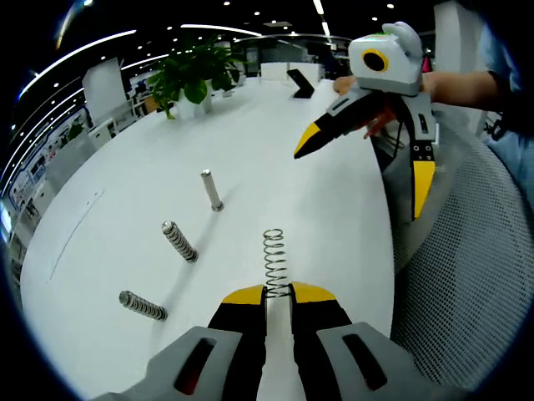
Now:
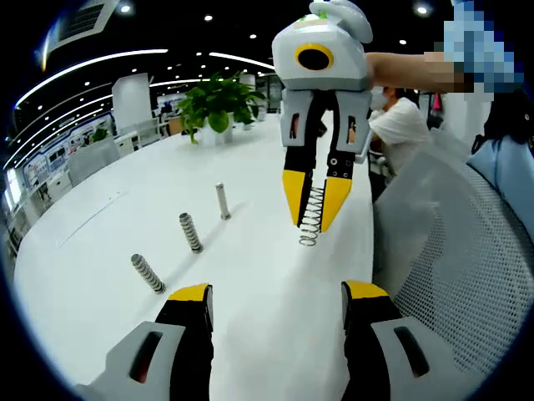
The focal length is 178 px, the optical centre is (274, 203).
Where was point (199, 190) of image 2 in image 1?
[182, 176]
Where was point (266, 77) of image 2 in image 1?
[242, 42]
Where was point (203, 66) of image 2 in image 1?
[175, 39]
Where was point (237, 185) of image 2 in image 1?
[224, 164]
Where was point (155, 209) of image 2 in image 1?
[136, 208]
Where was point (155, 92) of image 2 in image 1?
[127, 74]
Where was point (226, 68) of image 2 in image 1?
[199, 38]
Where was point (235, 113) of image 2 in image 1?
[214, 79]
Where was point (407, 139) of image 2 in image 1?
hidden
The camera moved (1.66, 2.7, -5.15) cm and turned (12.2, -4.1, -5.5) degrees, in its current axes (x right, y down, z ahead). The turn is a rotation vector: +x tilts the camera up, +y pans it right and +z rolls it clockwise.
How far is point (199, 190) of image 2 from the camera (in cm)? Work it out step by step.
Match in image 1: (182, 176)
Lens distortion: too large to triangulate
Depth ≈ 35.9 cm
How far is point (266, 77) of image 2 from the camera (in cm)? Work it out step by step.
Match in image 1: (242, 42)
Lens distortion: too large to triangulate
Depth ≈ 500.4 cm
